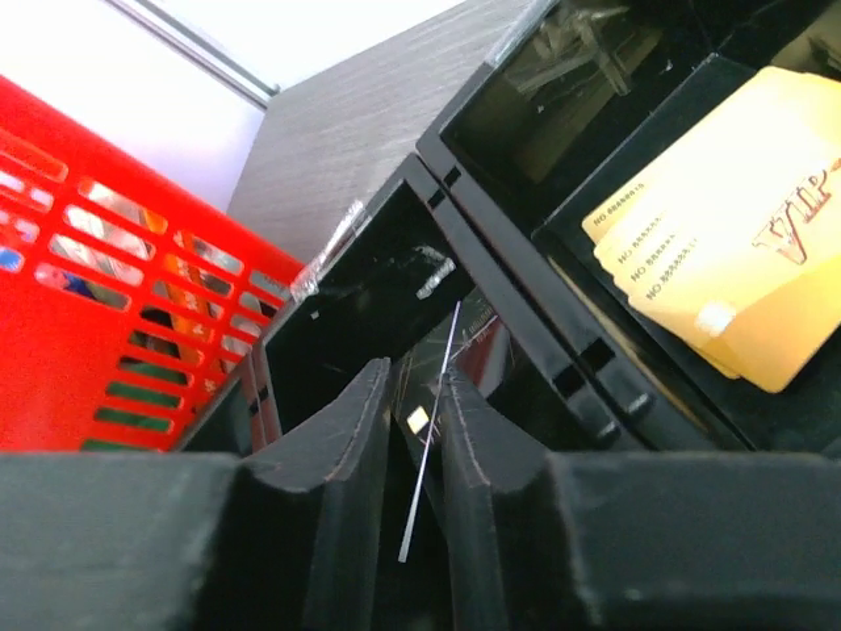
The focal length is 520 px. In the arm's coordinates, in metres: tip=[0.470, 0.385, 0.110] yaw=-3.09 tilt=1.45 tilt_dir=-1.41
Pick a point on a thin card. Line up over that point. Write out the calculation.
Thin card: at (425, 454)
Going straight down, the gripper lands at: (551, 437)
Gap right in the image: about -0.066 m
Gap up in the image: about 0.006 m (as if seen from straight overhead; perspective puts the point's pixel below the landing spot)
Image right, in the arm's axes = (cos(yaw), sin(yaw)) = (cos(-3.09), sin(-3.09)) = (-0.999, -0.052)
Image up, in the arm's axes = (-sin(yaw), cos(yaw)) = (0.052, -0.999)
Move = gap right * image right + gap up * image up = -0.066 * (-0.999, -0.052) + 0.006 * (0.052, -0.999) = (0.066, -0.003) m
Goal = tip + move = (0.470, 0.385) + (0.066, -0.003) = (0.536, 0.382) m
Length of the move = sqrt(0.066^2 + (-0.003)^2) = 0.066 m
Lined up before moving (within 0.02 m)? 0.066 >= 0.02, so no
